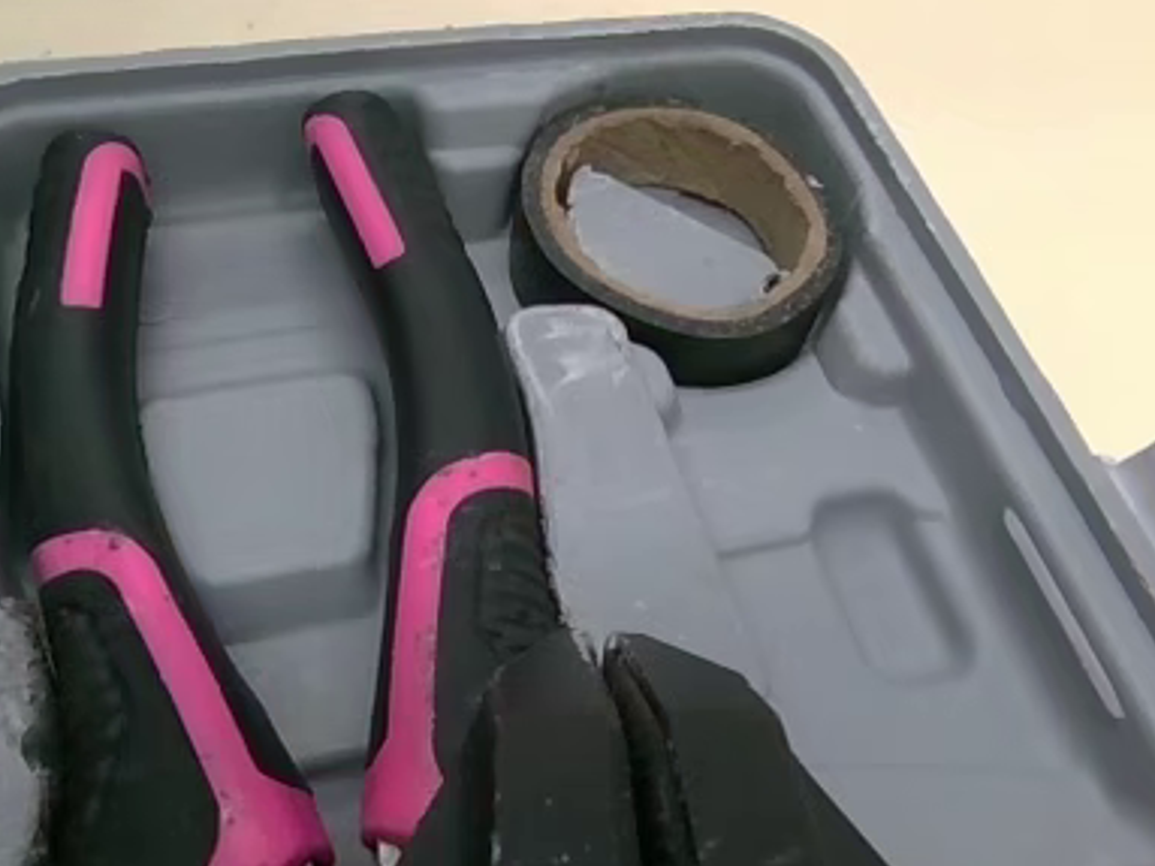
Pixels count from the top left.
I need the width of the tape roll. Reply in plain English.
The width across the tape roll works out to 1.7in.
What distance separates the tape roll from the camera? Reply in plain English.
The distance between the lens and the tape roll is 6.1in.
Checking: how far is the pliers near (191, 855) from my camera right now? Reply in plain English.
In this image, the depth of the pliers near (191, 855) is roughly 3.8in.
